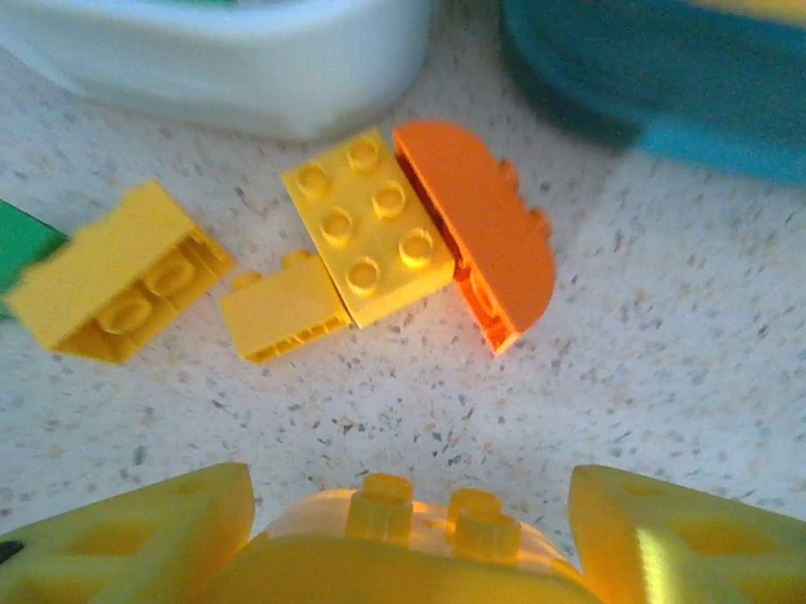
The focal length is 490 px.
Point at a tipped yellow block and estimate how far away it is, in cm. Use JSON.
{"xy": [120, 283], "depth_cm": 12.2}
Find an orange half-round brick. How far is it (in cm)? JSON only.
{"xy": [485, 240], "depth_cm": 12.1}
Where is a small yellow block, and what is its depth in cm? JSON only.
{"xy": [287, 321], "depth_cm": 13.3}
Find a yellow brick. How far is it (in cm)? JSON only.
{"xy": [403, 560], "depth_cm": 6.7}
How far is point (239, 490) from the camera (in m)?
0.084
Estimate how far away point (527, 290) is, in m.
0.118
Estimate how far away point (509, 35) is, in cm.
14.0
